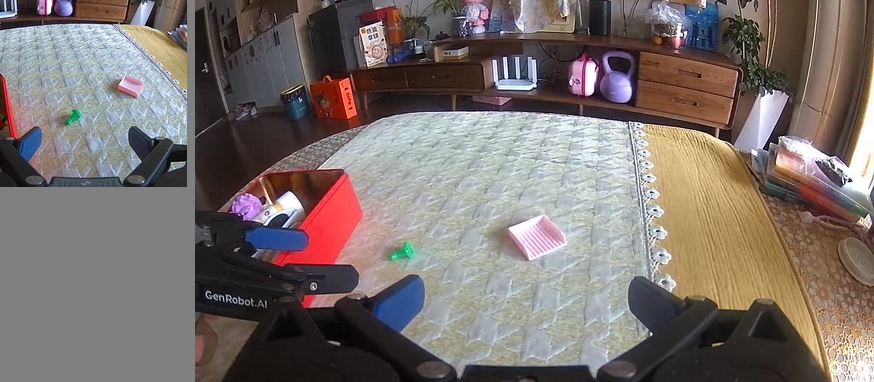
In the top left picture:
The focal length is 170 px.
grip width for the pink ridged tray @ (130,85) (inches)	1.8
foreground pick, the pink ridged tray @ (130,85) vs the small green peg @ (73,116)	small green peg
